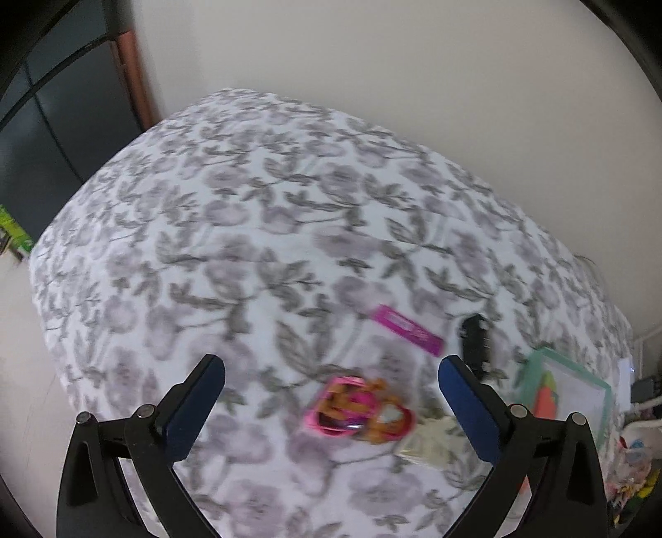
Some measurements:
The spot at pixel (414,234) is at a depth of 0.305 metres.
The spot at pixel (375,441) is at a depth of 0.180 metres.
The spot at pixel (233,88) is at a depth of 0.508 metres.
